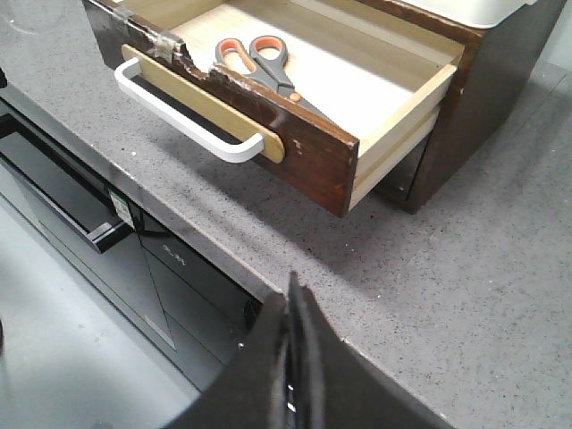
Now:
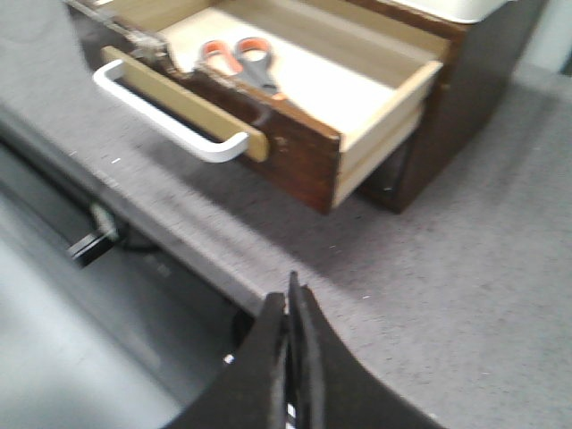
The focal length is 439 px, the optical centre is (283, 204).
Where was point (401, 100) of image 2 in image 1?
[416, 105]
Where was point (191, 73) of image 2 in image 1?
[207, 74]
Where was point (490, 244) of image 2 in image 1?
[504, 246]
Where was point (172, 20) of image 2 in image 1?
[190, 14]
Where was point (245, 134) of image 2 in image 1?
[261, 136]
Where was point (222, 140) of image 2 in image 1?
[238, 142]
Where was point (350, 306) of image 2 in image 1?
[362, 305]
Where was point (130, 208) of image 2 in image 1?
[146, 202]
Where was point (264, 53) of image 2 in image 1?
[278, 51]
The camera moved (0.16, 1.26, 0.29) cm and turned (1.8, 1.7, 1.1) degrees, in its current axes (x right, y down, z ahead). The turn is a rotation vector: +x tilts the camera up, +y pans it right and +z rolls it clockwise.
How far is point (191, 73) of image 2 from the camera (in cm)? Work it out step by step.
In image 1: (207, 74)
Lens distortion: small
Corrected for the turn = (207, 74) rotated by (-1.8, -1.7, -1.1) degrees = (192, 90)
Disparity in y = 90 - 73 = 17 px
Pixels from centre = 90 - 204 = -114 px
Depth = (focal length * move down - pixels from centre * move ahead) / disparity = (439 * 1.26 - (-114) * 0.29) / 17 = (553.14 - (-33.06)) / 17 = 586.2 / 17 = 34.5 cm
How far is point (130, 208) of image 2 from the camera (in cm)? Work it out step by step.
In image 1: (146, 202)
Lens distortion: small
Corrected for the turn = (146, 202) rotated by (-1.8, -1.7, -1.1) degrees = (132, 219)
Disparity in y = 219 - 208 = 11 px
Pixels from centre = 219 - 204 = 15 px
Depth = (focal length * move down - pixels from centre * move ahead) / disparity = (439 * 1.26 - 15 * 0.29) / 11 = (553.14 - 4.35) / 11 = 548.79 / 11 = 49.9 cm
